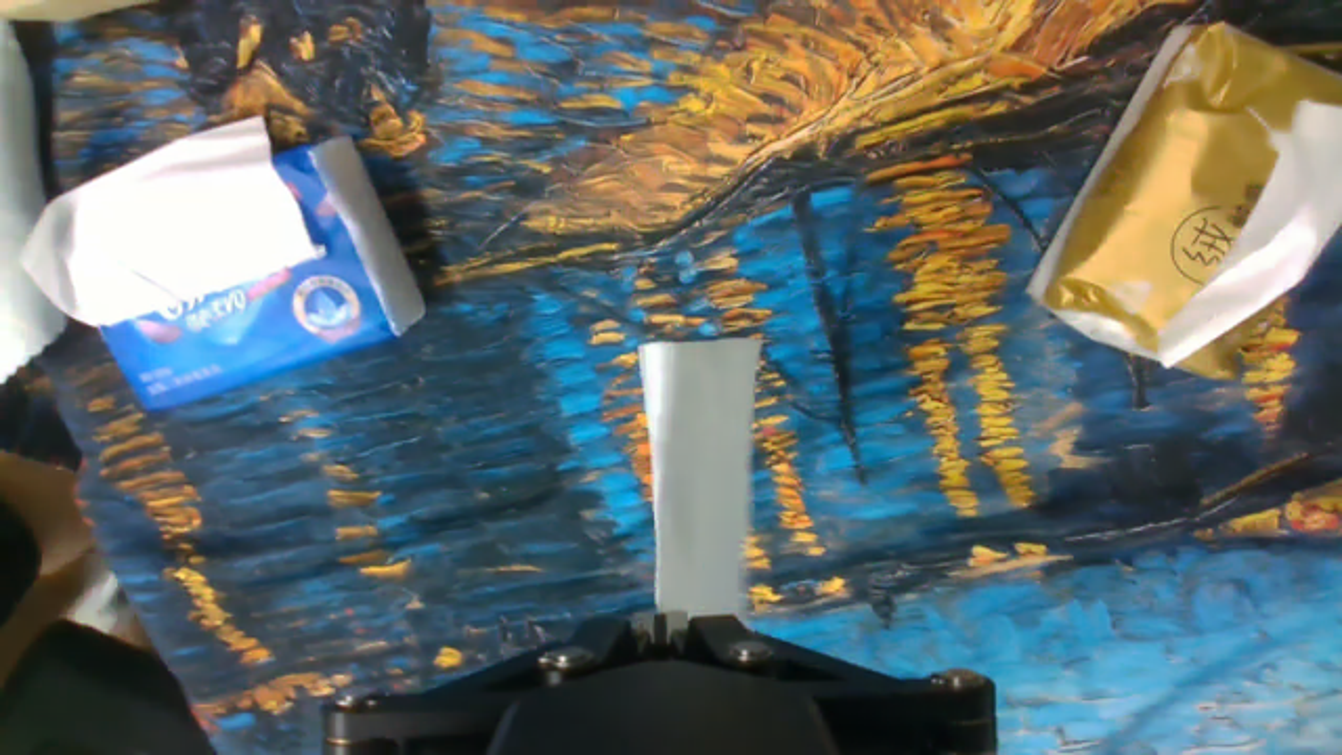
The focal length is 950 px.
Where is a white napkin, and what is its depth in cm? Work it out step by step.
Position in the image: (179, 227)
Edge pixels: (34, 280), (283, 185)
Size in the image = √((283 - 34)² + (280 - 185)²) = 267 px
Real size ≈ 12.8 cm
Distance = focal length · real size / size in the image = 950 · 12.8 / 267 = 45.5 cm
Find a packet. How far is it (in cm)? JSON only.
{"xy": [1204, 217], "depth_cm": 39.1}
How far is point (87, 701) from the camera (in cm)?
102.1
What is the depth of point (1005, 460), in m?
0.499
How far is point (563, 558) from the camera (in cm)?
53.8
